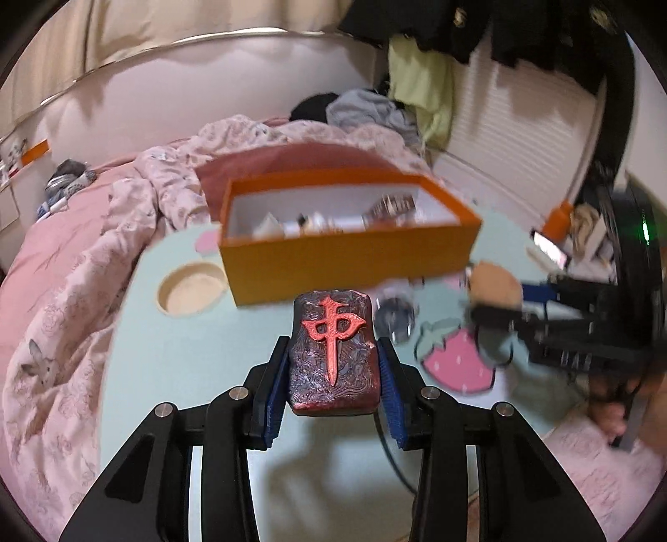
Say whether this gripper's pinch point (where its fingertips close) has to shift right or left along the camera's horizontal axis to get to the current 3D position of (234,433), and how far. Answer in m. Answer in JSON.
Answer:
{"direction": "left", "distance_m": 0.026}

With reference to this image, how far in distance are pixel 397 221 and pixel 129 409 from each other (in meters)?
0.31

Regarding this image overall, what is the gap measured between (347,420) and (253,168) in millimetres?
344

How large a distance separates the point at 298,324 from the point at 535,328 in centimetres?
13.9

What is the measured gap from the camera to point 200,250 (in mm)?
266

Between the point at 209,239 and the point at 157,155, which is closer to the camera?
the point at 209,239

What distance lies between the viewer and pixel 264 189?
0.869 feet

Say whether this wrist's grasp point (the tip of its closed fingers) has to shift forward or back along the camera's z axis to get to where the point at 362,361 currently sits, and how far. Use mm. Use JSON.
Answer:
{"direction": "back", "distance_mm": 32}

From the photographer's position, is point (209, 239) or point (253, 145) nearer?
point (209, 239)

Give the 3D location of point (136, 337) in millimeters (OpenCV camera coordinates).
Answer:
(-171, 51, 173)

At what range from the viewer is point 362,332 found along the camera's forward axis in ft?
0.35

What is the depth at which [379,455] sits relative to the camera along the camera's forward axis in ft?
0.42

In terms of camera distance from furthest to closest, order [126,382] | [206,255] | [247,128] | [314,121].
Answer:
1. [314,121]
2. [247,128]
3. [206,255]
4. [126,382]

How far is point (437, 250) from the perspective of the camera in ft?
0.73

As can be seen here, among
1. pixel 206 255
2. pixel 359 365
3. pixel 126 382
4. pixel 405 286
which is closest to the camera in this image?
pixel 359 365

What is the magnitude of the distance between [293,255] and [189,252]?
0.16 metres

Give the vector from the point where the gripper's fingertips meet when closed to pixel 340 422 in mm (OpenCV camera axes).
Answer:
(6, 55, 13)

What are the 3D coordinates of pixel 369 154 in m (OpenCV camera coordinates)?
(0.062, -0.203, 0.379)

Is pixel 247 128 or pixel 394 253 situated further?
pixel 247 128

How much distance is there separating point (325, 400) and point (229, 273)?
12.9cm

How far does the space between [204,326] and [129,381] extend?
0.274 feet

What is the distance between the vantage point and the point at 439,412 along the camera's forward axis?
64 mm

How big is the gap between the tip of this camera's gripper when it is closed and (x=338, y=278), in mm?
91

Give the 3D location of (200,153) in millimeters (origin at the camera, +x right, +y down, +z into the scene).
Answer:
(-449, -432, 719)

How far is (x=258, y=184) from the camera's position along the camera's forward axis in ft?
0.85

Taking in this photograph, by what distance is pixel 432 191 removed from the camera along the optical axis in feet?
0.95

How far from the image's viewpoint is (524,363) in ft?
0.57
